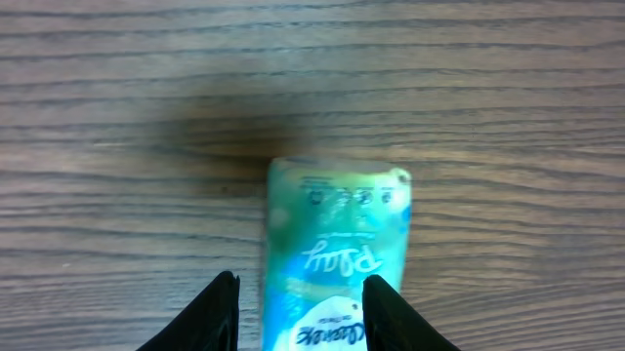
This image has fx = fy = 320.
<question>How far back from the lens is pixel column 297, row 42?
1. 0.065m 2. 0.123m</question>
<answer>2</answer>
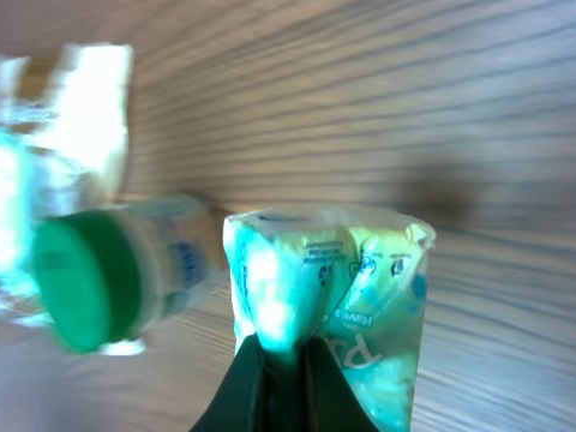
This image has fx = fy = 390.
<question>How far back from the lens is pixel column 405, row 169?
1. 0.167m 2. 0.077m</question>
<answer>1</answer>
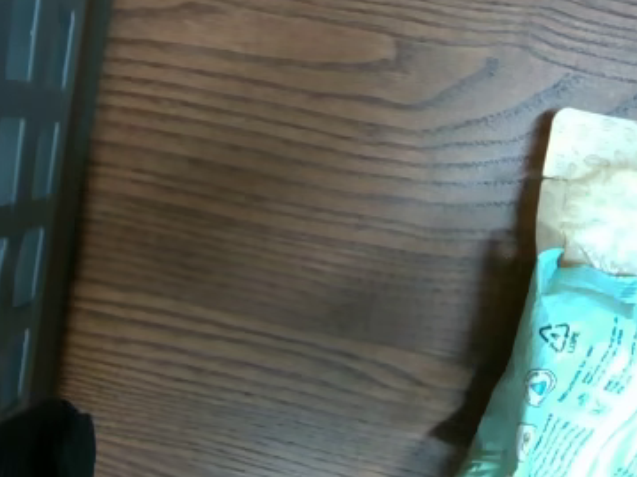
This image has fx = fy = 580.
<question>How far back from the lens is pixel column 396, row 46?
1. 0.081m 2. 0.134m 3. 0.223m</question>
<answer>3</answer>
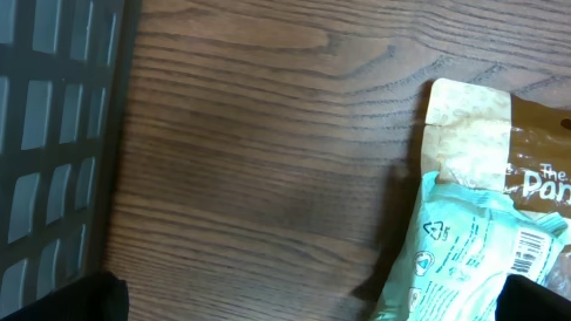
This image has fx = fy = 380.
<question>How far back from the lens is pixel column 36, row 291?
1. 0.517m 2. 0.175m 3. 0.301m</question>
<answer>2</answer>
